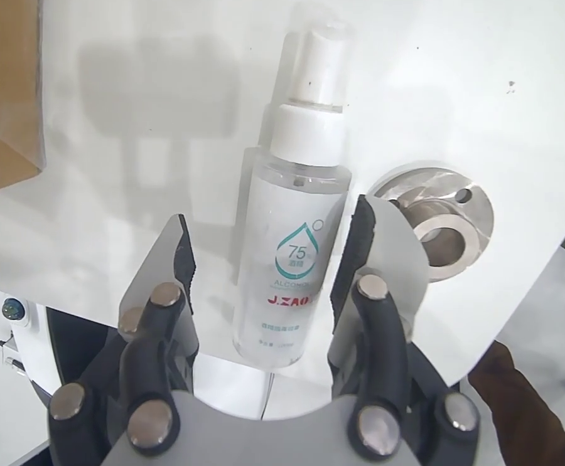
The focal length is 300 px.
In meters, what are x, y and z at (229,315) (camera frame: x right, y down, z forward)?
(-0.034, 0.051, 0.184)

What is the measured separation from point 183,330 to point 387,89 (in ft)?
0.390

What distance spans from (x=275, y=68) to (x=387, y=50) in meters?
0.046

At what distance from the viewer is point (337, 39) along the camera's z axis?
0.110m

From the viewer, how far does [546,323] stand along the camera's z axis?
87.2 centimetres

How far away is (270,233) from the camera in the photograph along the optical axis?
120 mm

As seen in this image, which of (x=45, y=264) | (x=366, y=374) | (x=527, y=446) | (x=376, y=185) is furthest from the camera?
(x=527, y=446)

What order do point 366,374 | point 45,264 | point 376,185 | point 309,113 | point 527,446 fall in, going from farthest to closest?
point 527,446 > point 45,264 > point 376,185 > point 309,113 > point 366,374

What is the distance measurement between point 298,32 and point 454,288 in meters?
0.145

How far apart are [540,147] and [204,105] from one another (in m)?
0.148

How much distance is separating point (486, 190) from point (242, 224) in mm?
117

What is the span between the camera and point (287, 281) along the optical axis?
4.96 inches

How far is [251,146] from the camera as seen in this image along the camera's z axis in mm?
140

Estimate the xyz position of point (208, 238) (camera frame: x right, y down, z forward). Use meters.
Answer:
(-0.041, 0.003, 0.163)

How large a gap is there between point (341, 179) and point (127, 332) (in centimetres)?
9.1

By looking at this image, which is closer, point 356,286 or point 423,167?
point 356,286

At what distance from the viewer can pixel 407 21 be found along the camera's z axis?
112mm

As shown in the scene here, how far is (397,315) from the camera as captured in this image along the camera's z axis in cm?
8.1

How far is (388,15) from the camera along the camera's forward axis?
11.2 centimetres

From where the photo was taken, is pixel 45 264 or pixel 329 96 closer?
pixel 329 96

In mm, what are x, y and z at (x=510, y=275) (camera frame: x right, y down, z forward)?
(115, 22, 153)

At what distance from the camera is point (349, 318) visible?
0.086 metres

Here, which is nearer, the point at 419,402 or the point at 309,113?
the point at 419,402
